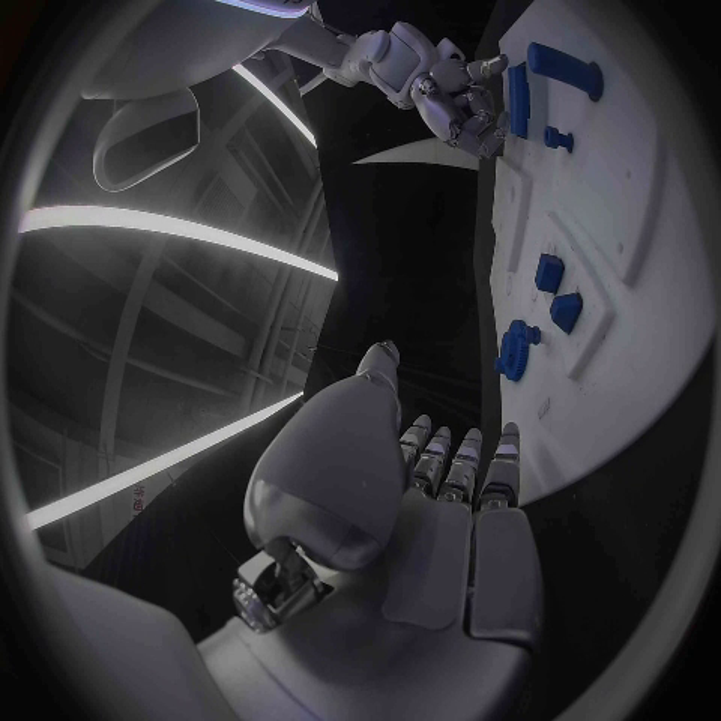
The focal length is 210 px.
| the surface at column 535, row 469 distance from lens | 0.122 metres |
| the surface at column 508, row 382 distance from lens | 0.221 metres |
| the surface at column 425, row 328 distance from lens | 1.407 metres |
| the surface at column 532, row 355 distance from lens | 0.158 metres |
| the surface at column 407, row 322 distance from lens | 1.481 metres |
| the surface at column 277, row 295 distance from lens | 2.048 metres |
